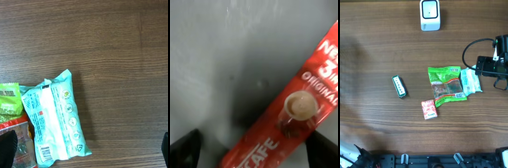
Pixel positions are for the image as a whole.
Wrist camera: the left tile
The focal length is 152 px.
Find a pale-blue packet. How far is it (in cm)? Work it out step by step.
Pixel: (56, 121)
Opposite edges: (32, 124), (77, 112)
Apparent size = sqrt((77 - 32)**2 + (124 - 112)**2) = 47 px
Physical size ~ 6.5 cm
Depth = focal length * physical size / apparent size = 152 * 6.5 / 47 = 21.0 cm
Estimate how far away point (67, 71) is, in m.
0.216
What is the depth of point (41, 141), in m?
0.208
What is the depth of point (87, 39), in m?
0.235
